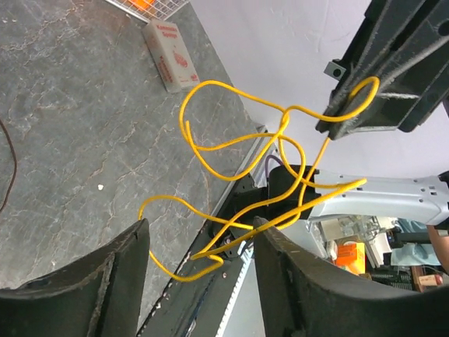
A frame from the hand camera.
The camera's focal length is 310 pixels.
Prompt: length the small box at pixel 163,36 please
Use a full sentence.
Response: Physically, the small box at pixel 163,36 is about 11.3 cm in length.

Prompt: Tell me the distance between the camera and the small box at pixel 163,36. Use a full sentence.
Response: From where the picture was taken, the small box at pixel 163,36 is about 47.9 cm away.

